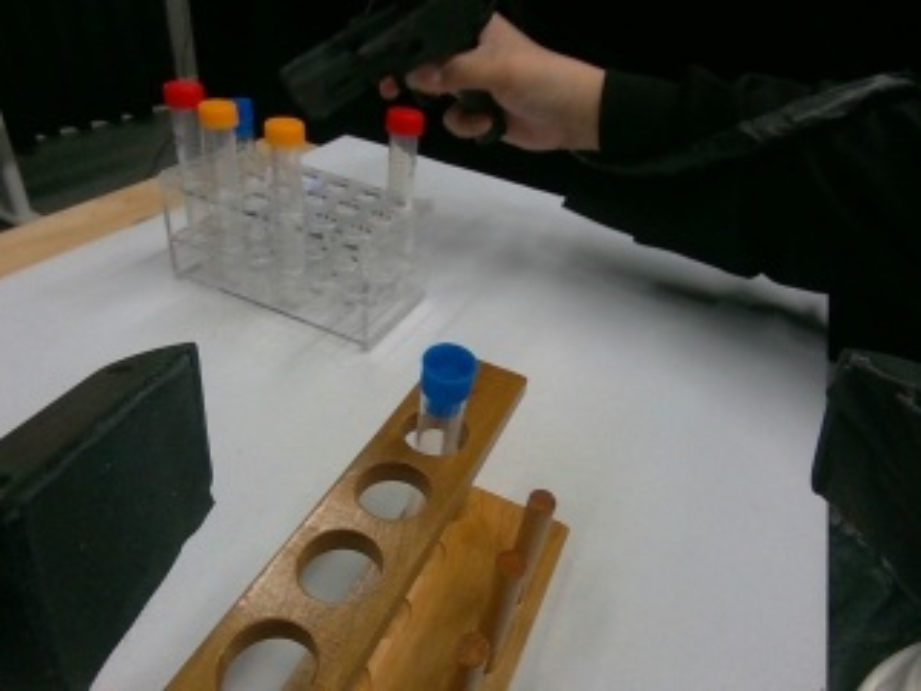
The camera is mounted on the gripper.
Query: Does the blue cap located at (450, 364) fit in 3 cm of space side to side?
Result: Yep
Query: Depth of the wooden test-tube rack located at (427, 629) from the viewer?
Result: About 22.6 cm
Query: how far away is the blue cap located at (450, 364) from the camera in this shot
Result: About 18.3 cm
